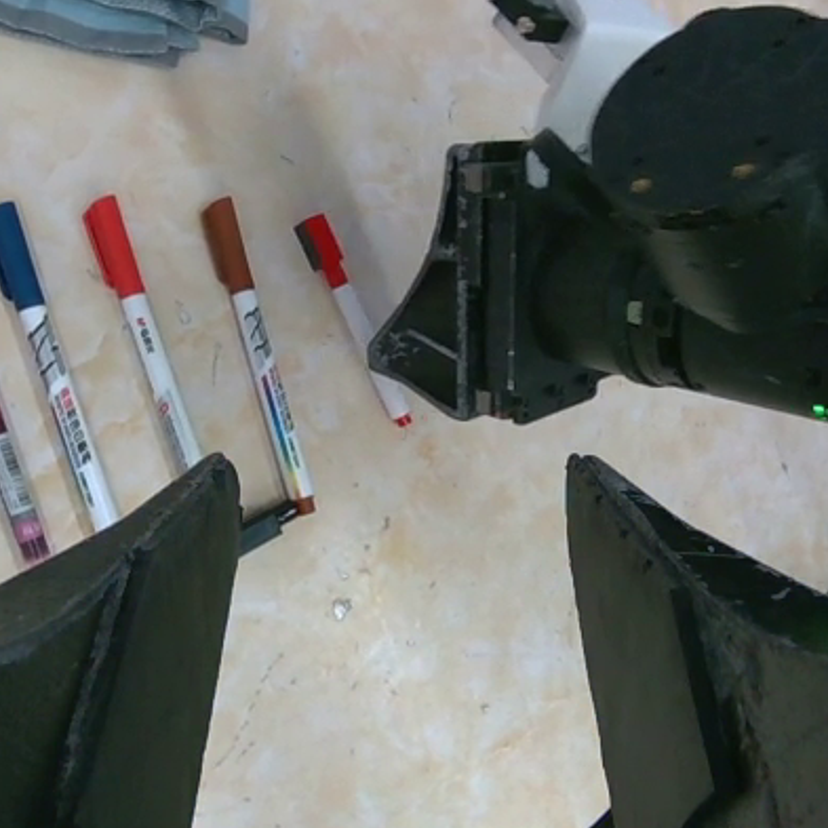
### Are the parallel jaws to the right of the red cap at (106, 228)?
Yes

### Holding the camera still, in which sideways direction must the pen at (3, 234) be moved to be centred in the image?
Right

